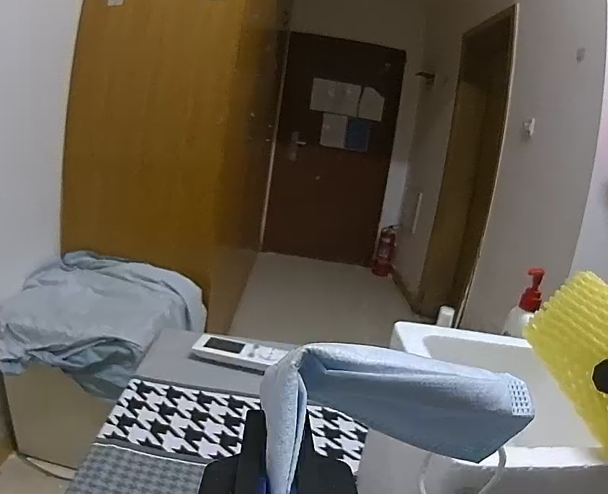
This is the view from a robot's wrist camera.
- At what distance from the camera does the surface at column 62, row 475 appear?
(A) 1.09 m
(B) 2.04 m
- A
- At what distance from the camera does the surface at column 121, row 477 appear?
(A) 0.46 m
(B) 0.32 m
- B
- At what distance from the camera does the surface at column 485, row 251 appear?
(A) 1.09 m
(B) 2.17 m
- B
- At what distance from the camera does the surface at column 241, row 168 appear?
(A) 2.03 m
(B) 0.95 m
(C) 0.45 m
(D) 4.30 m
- A
